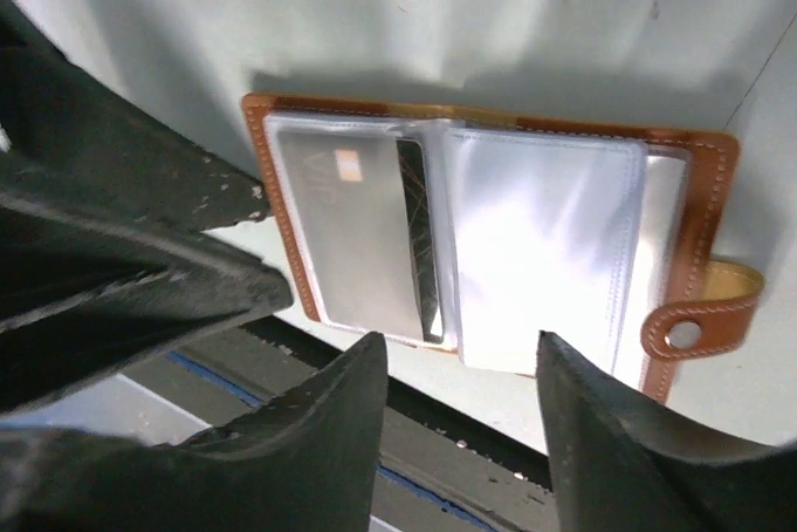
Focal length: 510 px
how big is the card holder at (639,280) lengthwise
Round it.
I'd guess 17 centimetres.

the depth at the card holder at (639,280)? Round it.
Maybe 16 centimetres.

